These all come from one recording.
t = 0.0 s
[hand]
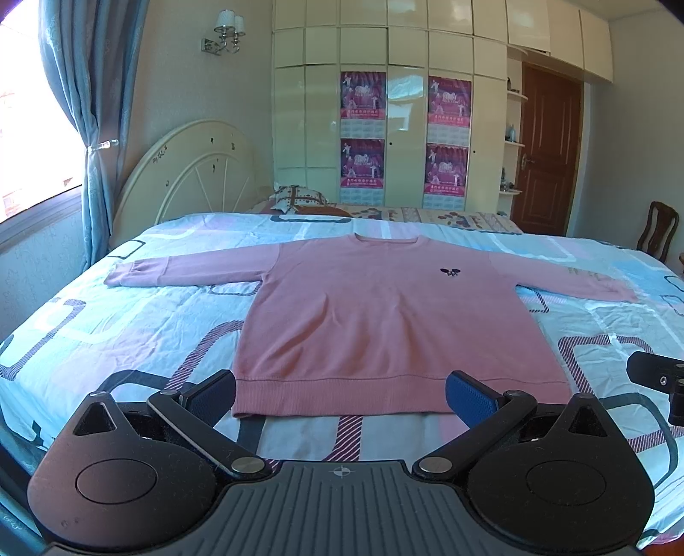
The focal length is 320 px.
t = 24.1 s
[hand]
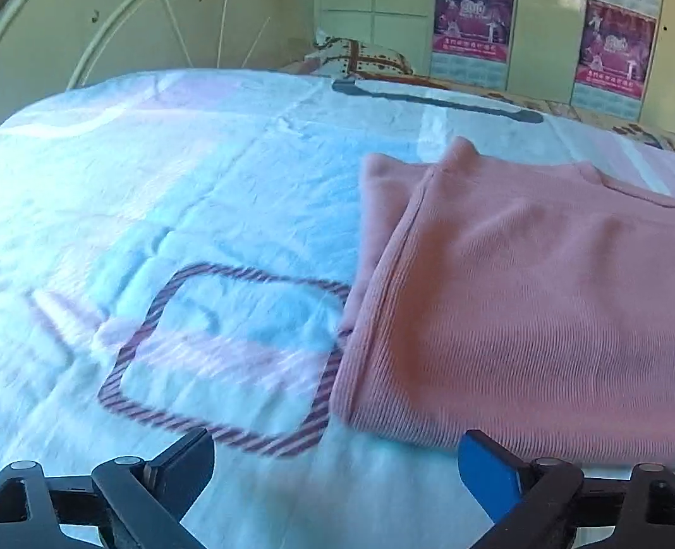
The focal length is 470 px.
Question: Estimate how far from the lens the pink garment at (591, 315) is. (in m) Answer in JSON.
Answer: {"value_m": 0.208}

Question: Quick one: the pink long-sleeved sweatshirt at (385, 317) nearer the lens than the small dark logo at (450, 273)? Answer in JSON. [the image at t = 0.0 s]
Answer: {"value": true}

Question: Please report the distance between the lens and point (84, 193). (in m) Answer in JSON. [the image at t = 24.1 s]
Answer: {"value_m": 0.323}

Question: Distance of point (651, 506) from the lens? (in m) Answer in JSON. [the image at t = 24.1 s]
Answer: {"value_m": 0.071}

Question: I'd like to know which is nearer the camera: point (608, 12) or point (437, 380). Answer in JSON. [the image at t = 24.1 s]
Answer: {"value": "point (437, 380)"}

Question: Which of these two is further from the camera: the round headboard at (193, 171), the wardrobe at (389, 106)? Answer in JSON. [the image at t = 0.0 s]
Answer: {"value": "wardrobe"}

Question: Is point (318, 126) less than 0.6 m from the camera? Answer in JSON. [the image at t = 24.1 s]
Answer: {"value": true}

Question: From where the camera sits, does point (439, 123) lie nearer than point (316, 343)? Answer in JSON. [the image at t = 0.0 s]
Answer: {"value": false}

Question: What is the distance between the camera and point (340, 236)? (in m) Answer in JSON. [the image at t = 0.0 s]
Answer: {"value_m": 0.816}

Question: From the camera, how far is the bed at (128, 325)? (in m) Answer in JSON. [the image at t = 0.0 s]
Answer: {"value_m": 0.463}

